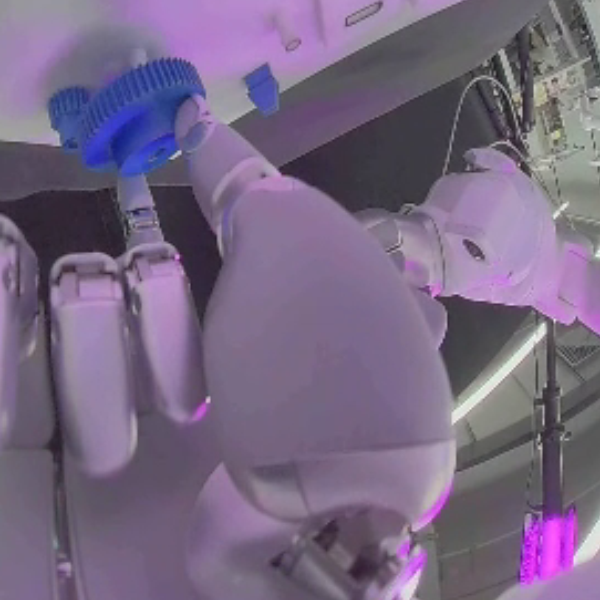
Find the distance between the spot at pixel (29,131) and the camera. Answer in metres. Tell me briefly.
Answer:
That's 0.098 meters.
Find the distance between the spot at pixel (468,368) and the camera. Answer in metres. Tell me briefly.
Answer:
That's 1.230 meters.
Find the distance between the spot at pixel (47,45) and the camera. Answer in metres. Tell me briefly.
Answer:
That's 0.063 meters.
Find the distance between the spot at pixel (164,52) and the camera. Answer in metres. Tell me briefly.
Answer:
That's 0.110 meters.
Find the distance between the spot at pixel (43,105) and the camera. Answer in metres. Tell me briefly.
Answer:
That's 0.088 meters.
Find the distance between the spot at pixel (76,63) and the camera. Answer in metres. Tell me briefly.
Answer:
That's 0.081 meters.
